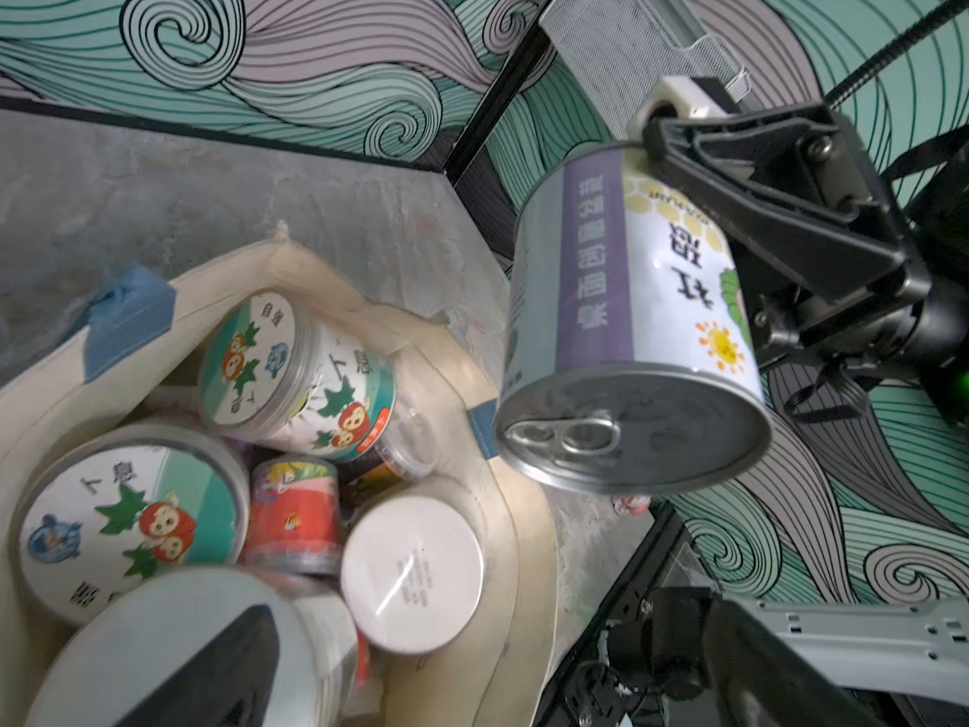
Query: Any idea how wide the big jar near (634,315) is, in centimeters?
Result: 6.5 centimeters
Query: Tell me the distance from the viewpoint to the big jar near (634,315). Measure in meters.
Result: 0.106 meters
